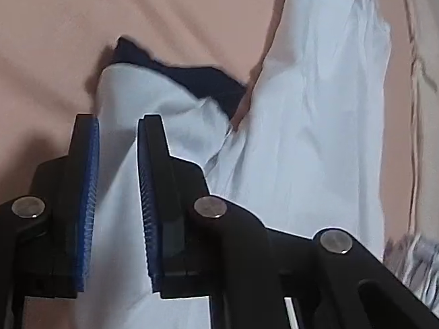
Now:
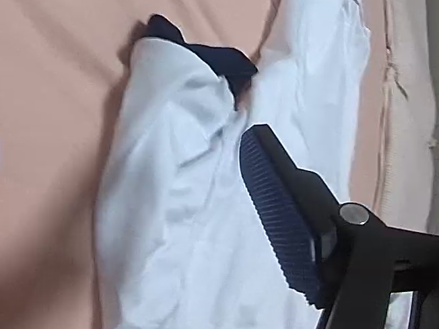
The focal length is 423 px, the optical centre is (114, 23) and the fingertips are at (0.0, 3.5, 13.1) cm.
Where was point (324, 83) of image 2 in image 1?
[340, 88]
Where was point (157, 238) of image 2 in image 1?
[139, 289]
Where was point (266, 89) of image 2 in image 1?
[267, 105]
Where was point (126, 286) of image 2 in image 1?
out of view
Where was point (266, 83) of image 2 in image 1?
[267, 98]
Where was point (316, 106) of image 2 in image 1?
[333, 115]
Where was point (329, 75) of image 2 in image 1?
[345, 79]
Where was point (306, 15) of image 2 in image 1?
[314, 18]
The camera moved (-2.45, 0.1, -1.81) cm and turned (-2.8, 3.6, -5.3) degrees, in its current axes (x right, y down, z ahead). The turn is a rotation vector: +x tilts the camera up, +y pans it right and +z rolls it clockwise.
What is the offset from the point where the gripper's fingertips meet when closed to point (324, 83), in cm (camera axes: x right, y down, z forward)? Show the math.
Same point in image 1: (340, 88)
Lens distortion: noticeable, but triangulation still works here
Without the rotation = (340, 88) rotated by (2.8, -3.6, 5.3) degrees = (300, 84)
Shift in x = 300 - 324 = -24 px
Pixels from centre = 300 - 114 = 186 px
Depth = (focal length · move right - pixels from centre · move ahead) / shift = (423 · (-2.45) - 186 · (-1.81)) / (-24) = (-1036.35 - (-336.66)) / (-24) = -699.69 / (-24) = 29.2 cm
Right of the camera ≈ 16.0 cm
Down from the camera ≈ 4.6 cm
From the fingertips = (right, down, depth) - fingertips = (16.0, 4.6, 29.2) - (0.0, 3.5, 13.1) = (16.0, 1.1, 16.1) cm
Between the fingers? no
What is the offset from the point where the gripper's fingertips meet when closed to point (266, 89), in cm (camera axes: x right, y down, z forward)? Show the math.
Same point in image 1: (267, 105)
Lens distortion: noticeable, but triangulation still works here
Without the rotation = (267, 105) rotated by (2.8, -3.6, 5.3) degrees = (229, 94)
Shift in x = 229 - 266 = -37 px
Pixels from centre = 229 - 114 = 115 px
Depth = (focal length · move right - pixels from centre · move ahead) / shift = (423 · (-2.45) - 115 · (-1.81)) / (-37) = (-1036.35 - (-208.15)) / (-37) = -828.2 / (-37) = 22.4 cm
Right of the camera ≈ 8.6 cm
Down from the camera ≈ 3.8 cm
From the fingertips = (right, down, depth) - fingertips = (8.6, 3.8, 22.4) - (0.0, 3.5, 13.1) = (8.6, 0.3, 9.3) cm
Between the fingers? no
